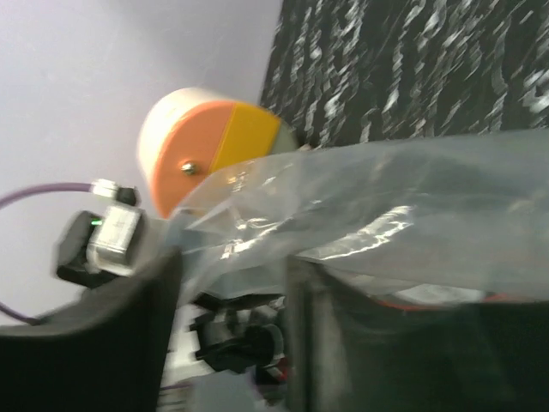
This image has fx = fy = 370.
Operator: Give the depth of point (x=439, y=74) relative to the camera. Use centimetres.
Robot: Maybe 47.7 cm.
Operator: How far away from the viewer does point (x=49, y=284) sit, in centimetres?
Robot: Approximately 69.5 cm.
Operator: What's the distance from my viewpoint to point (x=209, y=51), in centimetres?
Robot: Roughly 81.1 cm from the viewpoint.
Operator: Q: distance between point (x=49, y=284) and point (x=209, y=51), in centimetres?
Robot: 58.7 cm or so.
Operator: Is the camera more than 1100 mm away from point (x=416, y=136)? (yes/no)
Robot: No
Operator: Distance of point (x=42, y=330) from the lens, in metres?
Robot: Looks like 0.062 m.
